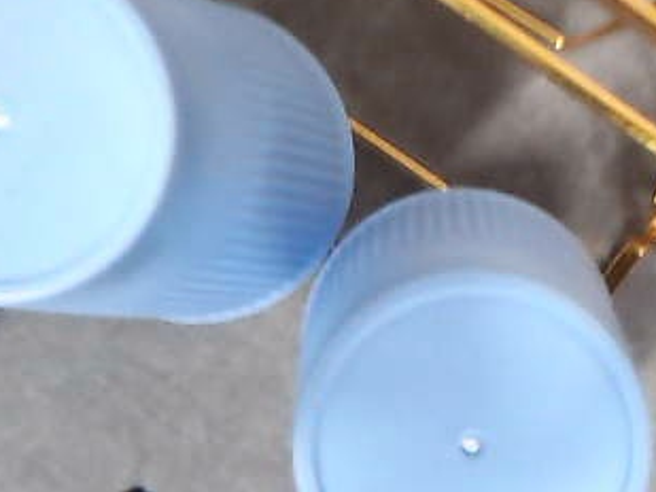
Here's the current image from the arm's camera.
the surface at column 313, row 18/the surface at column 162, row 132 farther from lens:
surface at column 313, row 18
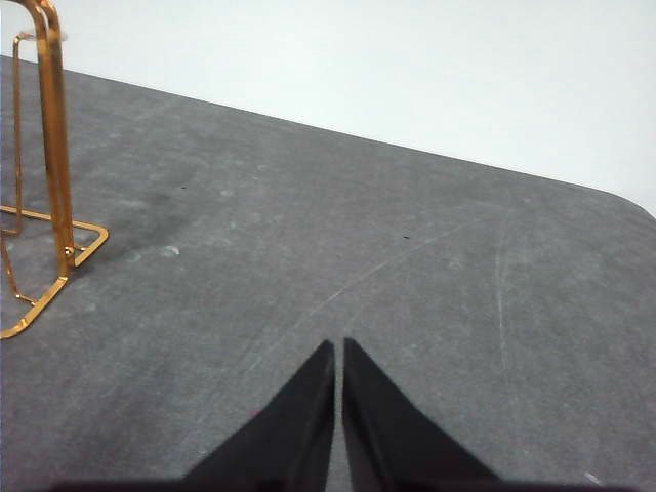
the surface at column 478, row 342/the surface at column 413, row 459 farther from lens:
surface at column 478, row 342
